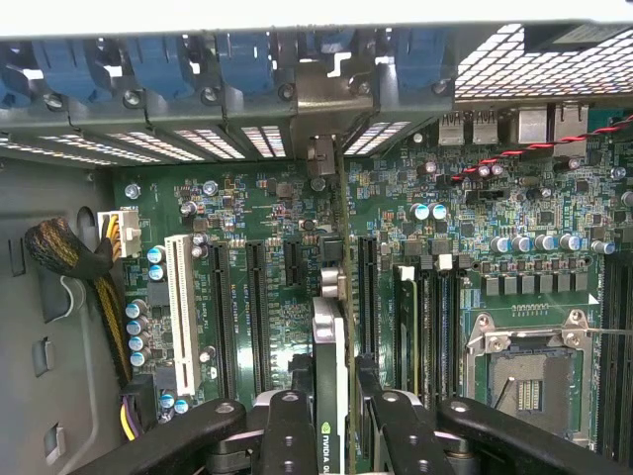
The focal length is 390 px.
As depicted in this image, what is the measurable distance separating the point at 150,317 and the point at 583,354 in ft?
0.84

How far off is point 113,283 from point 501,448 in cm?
18.8

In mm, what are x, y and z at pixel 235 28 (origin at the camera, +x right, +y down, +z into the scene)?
(-13, -35, 63)

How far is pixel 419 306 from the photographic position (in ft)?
0.73

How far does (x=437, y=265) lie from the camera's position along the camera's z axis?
209 millimetres

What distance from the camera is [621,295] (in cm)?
22.7

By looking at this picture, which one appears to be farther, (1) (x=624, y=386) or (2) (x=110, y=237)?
(1) (x=624, y=386)

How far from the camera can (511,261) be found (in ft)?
0.74

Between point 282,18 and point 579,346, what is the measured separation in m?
0.25

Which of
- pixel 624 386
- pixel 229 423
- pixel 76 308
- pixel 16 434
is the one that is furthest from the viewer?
pixel 624 386

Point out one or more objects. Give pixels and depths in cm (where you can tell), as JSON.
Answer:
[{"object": "gpu", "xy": [329, 347]}, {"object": "motherboard", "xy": [272, 297], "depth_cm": 22.2}, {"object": "CPU socket", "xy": [523, 381], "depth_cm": 23.0}, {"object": "blue clips", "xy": [242, 59], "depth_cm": 9.1}]

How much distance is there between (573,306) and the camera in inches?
8.99

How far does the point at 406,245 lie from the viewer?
21.9 cm

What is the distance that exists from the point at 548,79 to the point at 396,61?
94 millimetres

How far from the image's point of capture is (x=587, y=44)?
8.5 centimetres

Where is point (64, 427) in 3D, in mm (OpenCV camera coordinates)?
(-113, 84, 173)

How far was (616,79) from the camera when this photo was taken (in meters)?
0.15

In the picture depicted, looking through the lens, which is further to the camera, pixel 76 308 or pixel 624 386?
pixel 624 386
